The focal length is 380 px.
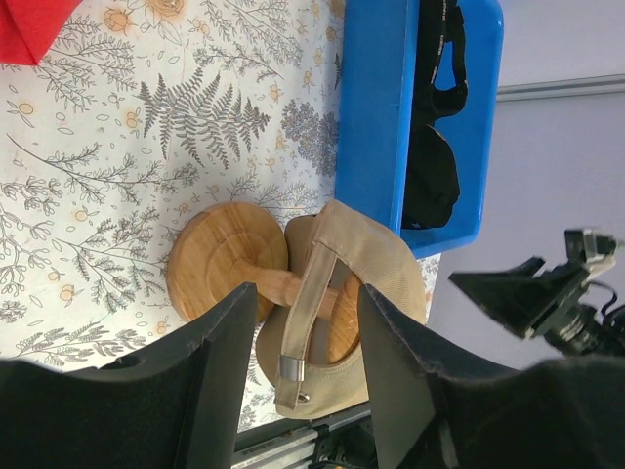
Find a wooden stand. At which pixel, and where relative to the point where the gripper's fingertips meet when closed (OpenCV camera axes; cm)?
(222,258), offset (-9.5, 0.1, 25.6)

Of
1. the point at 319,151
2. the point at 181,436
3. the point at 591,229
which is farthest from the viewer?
the point at 319,151

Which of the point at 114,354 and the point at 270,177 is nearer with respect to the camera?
the point at 114,354

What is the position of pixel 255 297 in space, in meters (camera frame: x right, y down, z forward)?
(-0.023, 0.022, 0.147)

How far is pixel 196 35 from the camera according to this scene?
1.223 feet

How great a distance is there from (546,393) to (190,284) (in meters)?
0.384

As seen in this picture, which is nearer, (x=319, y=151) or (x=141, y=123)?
(x=141, y=123)

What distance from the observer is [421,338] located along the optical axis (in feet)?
0.292

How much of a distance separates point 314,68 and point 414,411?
502mm

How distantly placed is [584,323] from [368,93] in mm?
374

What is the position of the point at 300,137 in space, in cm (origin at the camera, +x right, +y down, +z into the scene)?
(-1.9, -13.5, 49.9)

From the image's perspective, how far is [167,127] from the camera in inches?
14.41

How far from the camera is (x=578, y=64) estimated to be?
733mm

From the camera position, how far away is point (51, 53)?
0.290 meters

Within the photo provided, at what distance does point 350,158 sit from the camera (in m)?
0.535

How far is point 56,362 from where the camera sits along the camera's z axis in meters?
0.325

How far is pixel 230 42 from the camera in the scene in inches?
15.84
